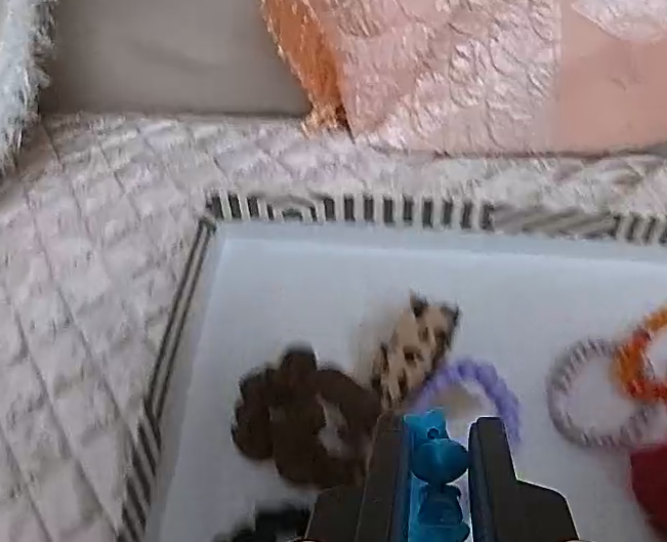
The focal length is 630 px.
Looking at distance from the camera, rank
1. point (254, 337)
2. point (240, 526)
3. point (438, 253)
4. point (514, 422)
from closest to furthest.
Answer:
point (240, 526) → point (514, 422) → point (254, 337) → point (438, 253)

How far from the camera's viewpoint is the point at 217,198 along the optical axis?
12.98 inches

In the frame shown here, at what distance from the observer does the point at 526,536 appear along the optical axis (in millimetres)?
81

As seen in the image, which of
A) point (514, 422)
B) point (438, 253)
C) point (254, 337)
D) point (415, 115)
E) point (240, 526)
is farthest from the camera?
point (415, 115)

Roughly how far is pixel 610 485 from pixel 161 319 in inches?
9.44

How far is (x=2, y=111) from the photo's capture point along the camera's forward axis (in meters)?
0.34

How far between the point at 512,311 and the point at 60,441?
23.9 cm

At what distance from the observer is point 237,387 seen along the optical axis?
29.5 centimetres

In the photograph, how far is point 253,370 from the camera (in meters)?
0.30

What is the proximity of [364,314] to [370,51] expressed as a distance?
0.17 m

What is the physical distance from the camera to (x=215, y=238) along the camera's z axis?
1.110ft

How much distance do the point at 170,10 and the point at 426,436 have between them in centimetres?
39.3

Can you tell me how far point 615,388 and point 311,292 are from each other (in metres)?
0.16

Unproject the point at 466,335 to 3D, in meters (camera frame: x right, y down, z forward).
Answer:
(0.065, 0.032, 0.304)

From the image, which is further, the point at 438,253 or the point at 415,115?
the point at 415,115

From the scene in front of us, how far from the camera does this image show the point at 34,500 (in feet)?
0.88

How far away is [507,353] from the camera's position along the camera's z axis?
0.975 ft

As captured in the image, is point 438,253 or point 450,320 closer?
point 450,320

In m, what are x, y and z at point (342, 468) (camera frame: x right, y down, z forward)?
(0.002, 0.079, 0.245)

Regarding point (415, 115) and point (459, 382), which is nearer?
point (459, 382)

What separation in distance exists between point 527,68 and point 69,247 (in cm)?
29.9

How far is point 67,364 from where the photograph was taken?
31.6cm

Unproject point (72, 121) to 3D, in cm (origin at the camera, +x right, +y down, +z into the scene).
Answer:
(-21.4, -11.9, 47.1)
